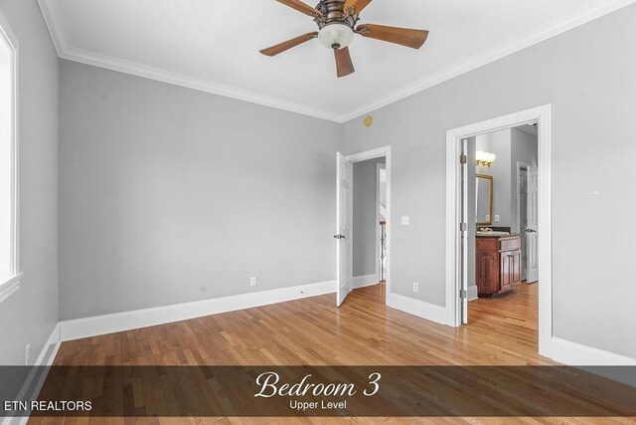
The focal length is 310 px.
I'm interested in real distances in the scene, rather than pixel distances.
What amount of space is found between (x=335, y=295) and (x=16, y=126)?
397 centimetres

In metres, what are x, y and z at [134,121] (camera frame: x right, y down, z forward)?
(-1.98, -0.98, 3.36)

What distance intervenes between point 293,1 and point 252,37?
3.40 ft

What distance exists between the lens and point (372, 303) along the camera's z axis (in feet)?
14.1

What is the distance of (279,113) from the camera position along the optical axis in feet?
14.6

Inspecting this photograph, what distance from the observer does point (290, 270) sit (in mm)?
4488

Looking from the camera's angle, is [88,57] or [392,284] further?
[392,284]

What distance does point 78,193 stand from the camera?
305 centimetres

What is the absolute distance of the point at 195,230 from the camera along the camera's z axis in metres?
3.70

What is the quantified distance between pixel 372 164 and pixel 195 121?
2980mm

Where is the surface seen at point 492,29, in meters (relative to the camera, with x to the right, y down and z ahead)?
(1.50, -1.57, 2.68)

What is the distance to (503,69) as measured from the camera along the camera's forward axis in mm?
2969

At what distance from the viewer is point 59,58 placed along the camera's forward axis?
117 inches

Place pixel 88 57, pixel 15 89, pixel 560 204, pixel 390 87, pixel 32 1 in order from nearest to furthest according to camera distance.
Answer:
pixel 15 89 < pixel 32 1 < pixel 560 204 < pixel 88 57 < pixel 390 87

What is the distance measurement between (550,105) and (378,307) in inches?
113

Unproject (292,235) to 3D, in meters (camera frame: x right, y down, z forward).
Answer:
(-0.37, 0.33, 4.53)

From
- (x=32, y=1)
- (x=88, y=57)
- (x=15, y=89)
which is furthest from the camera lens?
(x=88, y=57)

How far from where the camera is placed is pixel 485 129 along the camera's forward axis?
3.10 meters

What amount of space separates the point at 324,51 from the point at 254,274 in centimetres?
279

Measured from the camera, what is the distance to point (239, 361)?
2584 millimetres

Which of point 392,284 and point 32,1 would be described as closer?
point 32,1

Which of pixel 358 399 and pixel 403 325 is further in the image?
pixel 403 325

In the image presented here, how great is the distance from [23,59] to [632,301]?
4382mm
